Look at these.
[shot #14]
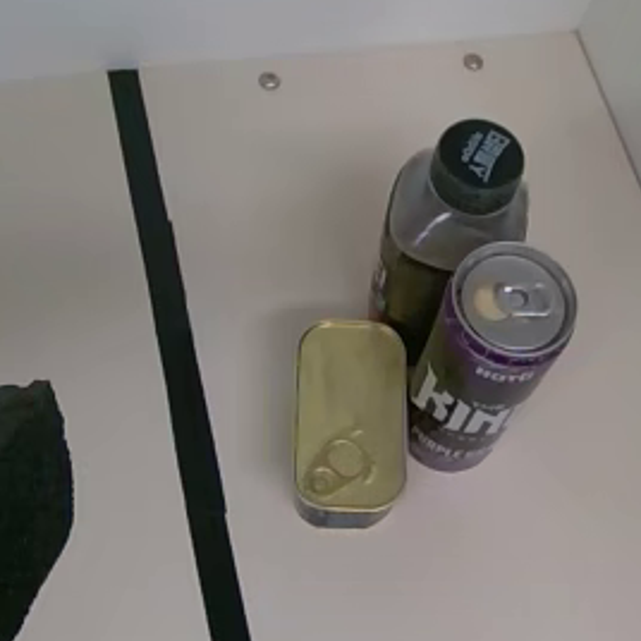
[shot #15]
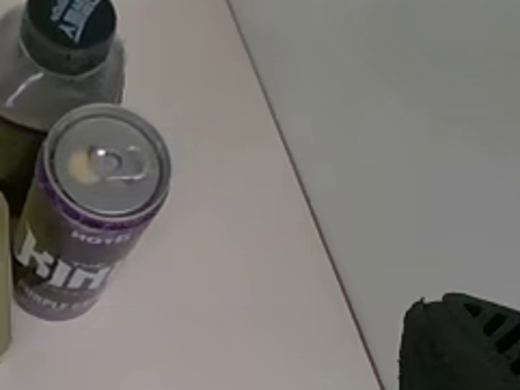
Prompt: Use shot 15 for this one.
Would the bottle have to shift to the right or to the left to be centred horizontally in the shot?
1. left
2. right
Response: 2

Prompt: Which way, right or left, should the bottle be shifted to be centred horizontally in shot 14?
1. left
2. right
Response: 1

